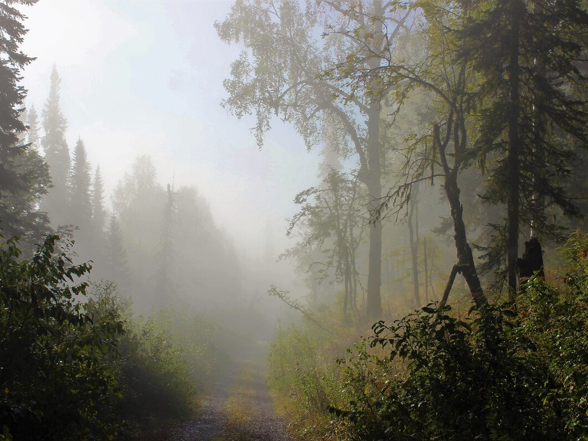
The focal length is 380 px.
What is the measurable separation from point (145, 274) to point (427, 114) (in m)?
47.8

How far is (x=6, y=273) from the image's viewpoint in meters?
4.89

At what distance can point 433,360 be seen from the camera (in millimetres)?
4494

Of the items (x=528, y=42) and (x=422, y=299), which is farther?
(x=422, y=299)

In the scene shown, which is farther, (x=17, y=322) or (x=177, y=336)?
(x=177, y=336)

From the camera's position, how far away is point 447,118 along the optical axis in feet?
36.9

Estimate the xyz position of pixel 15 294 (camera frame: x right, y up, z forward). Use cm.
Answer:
(-338, -89, 470)

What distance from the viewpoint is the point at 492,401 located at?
3.92 meters

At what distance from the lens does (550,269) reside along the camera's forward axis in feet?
55.8

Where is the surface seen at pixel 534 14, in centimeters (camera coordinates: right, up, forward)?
(568, 488, 904)

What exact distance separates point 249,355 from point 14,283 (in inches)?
1175

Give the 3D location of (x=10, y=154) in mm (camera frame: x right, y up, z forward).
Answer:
(-12575, 2921, 17152)

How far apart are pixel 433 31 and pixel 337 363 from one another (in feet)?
29.5

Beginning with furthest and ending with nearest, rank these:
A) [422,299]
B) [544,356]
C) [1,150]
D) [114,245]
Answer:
[114,245] > [422,299] > [1,150] > [544,356]

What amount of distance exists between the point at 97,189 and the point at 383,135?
160 feet

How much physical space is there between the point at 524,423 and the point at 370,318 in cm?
1813

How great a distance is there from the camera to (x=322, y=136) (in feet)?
80.2

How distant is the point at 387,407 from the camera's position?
478 cm

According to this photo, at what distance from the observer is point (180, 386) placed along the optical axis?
42.5 feet

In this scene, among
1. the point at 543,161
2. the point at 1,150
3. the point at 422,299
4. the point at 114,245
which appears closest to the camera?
the point at 543,161

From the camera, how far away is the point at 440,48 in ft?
34.7

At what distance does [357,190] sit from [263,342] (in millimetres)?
20446

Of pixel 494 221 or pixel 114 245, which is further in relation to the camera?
pixel 114 245
